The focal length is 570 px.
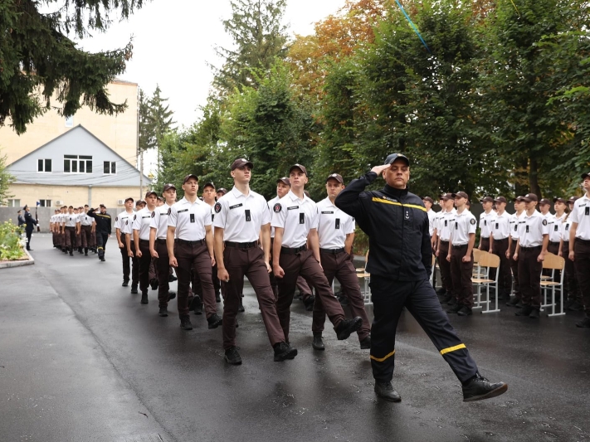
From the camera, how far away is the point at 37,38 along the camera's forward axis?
11466 mm

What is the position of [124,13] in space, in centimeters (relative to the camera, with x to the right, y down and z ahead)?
(-381, -465, 1280)

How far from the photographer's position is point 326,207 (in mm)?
7876

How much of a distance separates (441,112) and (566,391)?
1266 centimetres

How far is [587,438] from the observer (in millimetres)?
4274

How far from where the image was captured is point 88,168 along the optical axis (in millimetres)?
57112

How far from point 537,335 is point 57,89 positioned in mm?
10726

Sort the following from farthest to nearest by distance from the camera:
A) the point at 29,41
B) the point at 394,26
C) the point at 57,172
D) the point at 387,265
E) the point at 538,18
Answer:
the point at 57,172 > the point at 394,26 > the point at 538,18 > the point at 29,41 > the point at 387,265

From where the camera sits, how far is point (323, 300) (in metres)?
6.97

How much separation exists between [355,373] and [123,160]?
181ft

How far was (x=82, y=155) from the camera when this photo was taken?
186 ft

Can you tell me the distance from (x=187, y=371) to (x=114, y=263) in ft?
50.7

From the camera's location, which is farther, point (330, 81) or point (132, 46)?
point (330, 81)

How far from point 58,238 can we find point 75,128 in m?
30.4

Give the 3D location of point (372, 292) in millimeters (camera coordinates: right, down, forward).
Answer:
(729, 674, 5396)

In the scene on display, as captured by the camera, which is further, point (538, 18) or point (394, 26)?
point (394, 26)

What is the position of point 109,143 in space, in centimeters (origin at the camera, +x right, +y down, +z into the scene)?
(-1998, -830, 6140)

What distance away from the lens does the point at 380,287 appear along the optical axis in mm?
5197

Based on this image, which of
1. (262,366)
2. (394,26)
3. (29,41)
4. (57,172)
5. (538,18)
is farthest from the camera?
(57,172)

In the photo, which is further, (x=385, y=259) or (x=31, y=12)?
(x=31, y=12)

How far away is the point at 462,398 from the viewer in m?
5.21

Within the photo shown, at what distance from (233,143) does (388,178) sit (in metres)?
23.5

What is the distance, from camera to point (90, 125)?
60.6m
